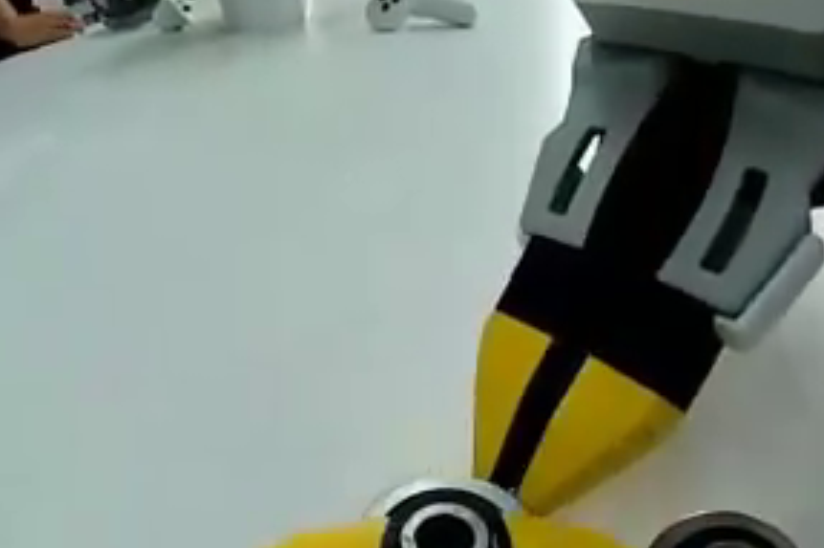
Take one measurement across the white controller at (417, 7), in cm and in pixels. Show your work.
Physical size: about 12.0 cm
Edge pixels: (368, 7), (472, 7)
Size in pixels = 472 - 368 = 104 px
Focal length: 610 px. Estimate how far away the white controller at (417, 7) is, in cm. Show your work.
Depth = focal length * physical size / size in pixels = 610 * 12.0 / 104 = 70.4 cm
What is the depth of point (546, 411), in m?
0.145
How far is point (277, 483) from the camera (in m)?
0.156
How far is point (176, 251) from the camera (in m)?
0.263
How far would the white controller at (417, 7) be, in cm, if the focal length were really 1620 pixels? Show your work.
Depth = focal length * physical size / size in pixels = 1620 * 12.0 / 104 = 186.9 cm
